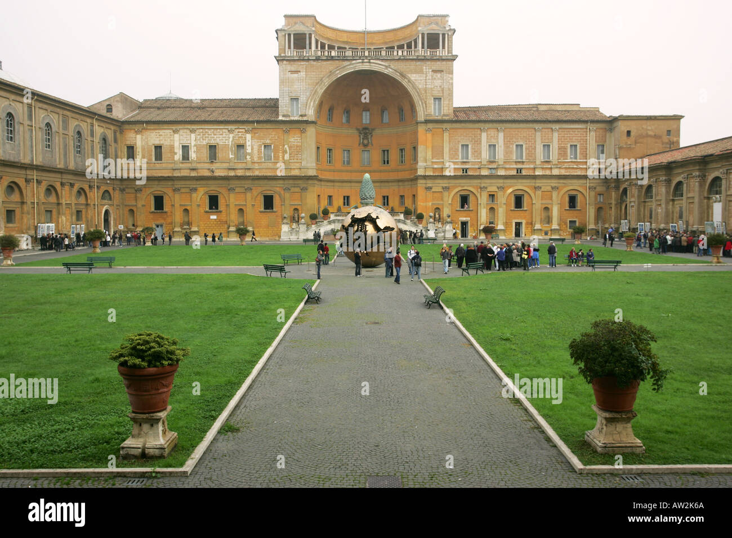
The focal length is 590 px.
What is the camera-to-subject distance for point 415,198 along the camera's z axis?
64.4m

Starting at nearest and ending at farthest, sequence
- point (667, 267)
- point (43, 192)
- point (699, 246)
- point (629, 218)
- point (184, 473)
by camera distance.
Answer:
1. point (184, 473)
2. point (667, 267)
3. point (699, 246)
4. point (43, 192)
5. point (629, 218)

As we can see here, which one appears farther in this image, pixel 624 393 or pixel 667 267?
pixel 667 267

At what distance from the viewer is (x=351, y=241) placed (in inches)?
1270

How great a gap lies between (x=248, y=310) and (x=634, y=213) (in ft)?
161

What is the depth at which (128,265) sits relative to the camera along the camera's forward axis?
111 ft

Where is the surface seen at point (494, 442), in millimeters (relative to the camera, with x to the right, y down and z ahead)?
(1882, 2541, 8602)

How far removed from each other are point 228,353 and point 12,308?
9.76 m

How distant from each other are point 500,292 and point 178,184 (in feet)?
163

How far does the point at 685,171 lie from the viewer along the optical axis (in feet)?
158

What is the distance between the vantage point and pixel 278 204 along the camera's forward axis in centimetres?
6431

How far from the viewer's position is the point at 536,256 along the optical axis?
32.5 m

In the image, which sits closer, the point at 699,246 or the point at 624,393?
the point at 624,393

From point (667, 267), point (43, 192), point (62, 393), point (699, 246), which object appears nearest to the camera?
point (62, 393)

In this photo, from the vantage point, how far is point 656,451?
8.04 metres

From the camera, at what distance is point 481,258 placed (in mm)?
33906

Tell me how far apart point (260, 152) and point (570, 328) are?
2093 inches

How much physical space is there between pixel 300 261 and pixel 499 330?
21.0 metres

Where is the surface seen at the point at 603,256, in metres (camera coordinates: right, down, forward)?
(15.54, -0.79, 38.50)

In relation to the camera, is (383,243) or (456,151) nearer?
(383,243)

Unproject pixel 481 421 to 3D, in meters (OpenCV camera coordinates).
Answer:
(1.86, 2.46, 9.49)

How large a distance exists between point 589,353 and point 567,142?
61.1m

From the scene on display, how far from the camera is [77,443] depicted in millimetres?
8414
